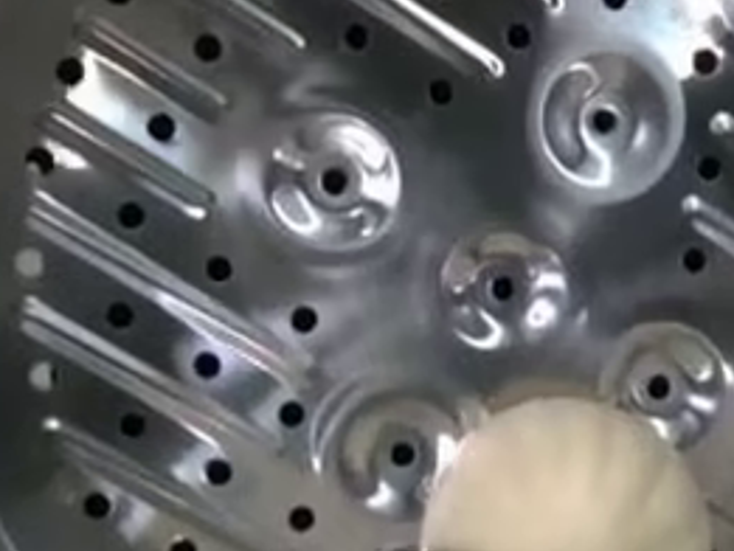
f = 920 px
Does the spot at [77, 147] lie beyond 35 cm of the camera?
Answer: no
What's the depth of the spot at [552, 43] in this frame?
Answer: approximately 24.2 cm
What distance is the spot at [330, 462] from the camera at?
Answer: approximately 25.1 cm
